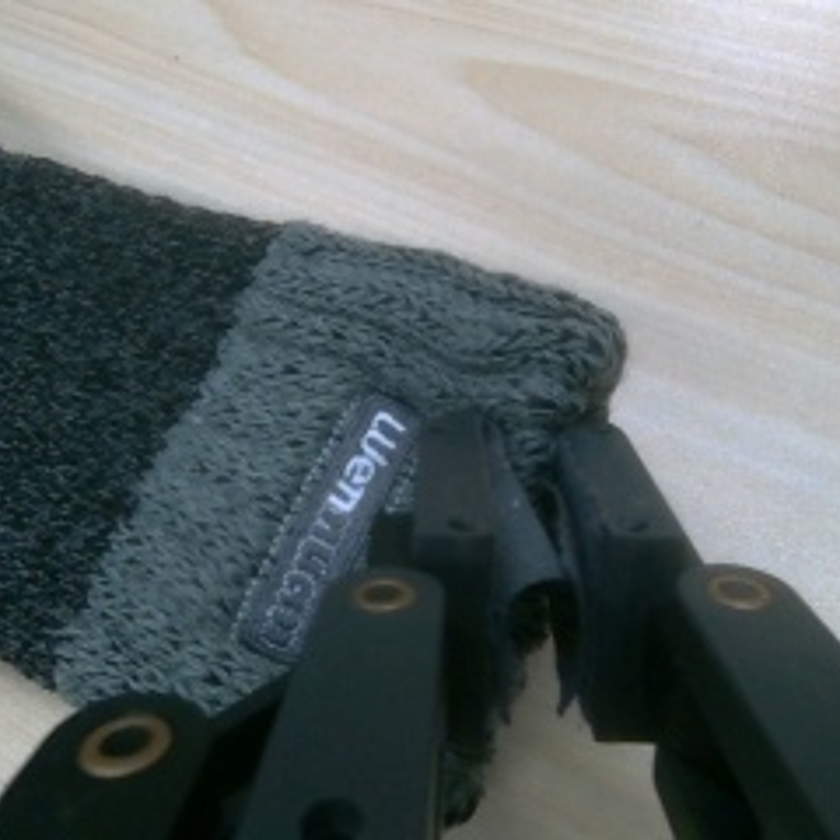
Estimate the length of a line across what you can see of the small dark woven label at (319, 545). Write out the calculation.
Real span ≈ 3.7 cm
Opposite edges: (262, 651), (395, 405)
Apparent span = √((395 − 262)² + (651 − 405)²) = 280 px
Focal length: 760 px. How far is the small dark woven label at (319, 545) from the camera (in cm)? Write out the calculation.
Depth = focal length × real span / apparent span = 760 × 3.7 / 280 = 10.0 cm
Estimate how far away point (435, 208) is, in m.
0.154
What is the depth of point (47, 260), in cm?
14.0
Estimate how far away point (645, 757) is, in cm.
11.8
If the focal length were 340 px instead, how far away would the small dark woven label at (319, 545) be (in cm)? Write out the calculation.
Depth = focal length × real span / apparent span = 340 × 3.7 / 280 = 4.5 cm
